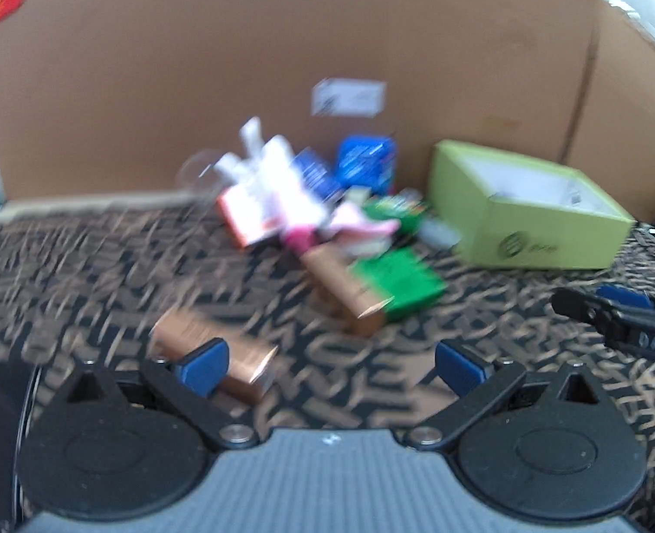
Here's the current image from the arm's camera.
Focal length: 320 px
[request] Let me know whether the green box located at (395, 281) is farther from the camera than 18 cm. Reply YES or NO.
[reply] YES
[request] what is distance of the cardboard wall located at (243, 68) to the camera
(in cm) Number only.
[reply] 32.1
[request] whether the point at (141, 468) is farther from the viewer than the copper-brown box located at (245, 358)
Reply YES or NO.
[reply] NO
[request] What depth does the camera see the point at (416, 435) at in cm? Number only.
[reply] 6.0
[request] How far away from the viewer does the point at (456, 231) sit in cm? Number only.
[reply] 35.9
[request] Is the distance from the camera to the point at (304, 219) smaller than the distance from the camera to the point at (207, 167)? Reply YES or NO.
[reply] YES
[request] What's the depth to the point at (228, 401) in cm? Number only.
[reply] 19.0
